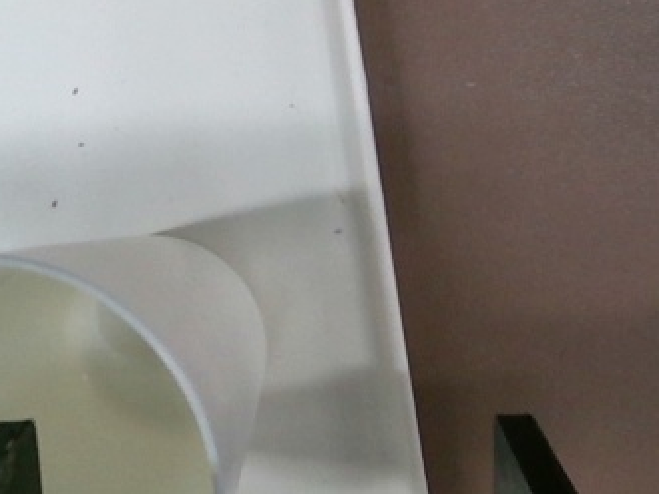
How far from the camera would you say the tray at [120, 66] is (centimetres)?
20.7 centimeters
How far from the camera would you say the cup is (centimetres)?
20.9 centimeters
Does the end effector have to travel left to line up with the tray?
Yes
